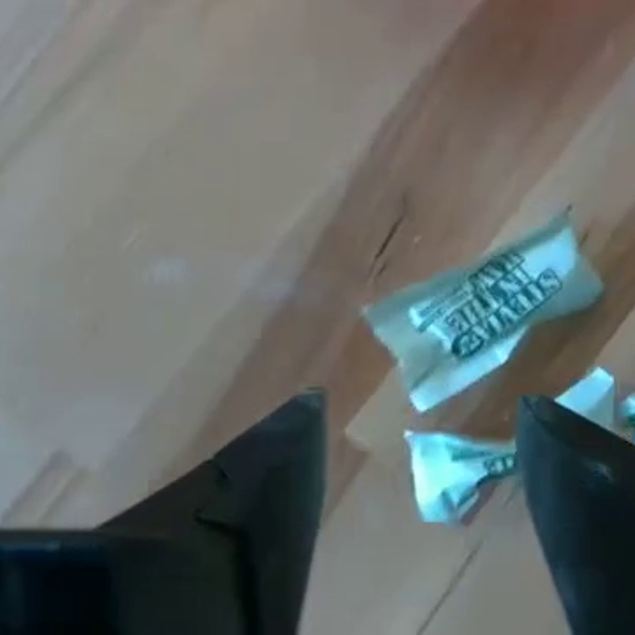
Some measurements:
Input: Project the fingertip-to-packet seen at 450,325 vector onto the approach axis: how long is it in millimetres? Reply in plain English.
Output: Around 42mm to go.
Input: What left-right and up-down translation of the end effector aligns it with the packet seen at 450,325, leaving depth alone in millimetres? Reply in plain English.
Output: Move 8mm to the right and 5mm up to align with the packet seen at 450,325.
